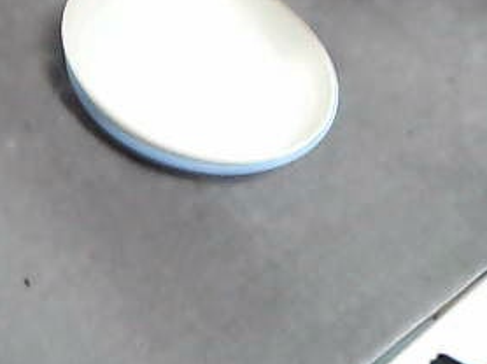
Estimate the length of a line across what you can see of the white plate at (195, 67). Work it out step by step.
Actual size ≈ 19.8 cm
Edge pixels: (64, 38), (337, 98)
Size in pixels = sqrt((337 - 64)^2 + (98 - 38)^2) = 280 px
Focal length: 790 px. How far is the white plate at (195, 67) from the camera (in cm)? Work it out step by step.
Depth = focal length * actual size / size in pixels = 790 * 19.8 / 280 = 55.9 cm
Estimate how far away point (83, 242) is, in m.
0.486
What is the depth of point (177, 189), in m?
0.524
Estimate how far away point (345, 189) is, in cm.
55.1
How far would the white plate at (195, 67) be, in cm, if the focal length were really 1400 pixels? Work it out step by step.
Depth = focal length * actual size / size in pixels = 1400 * 19.8 / 280 = 99.0 cm
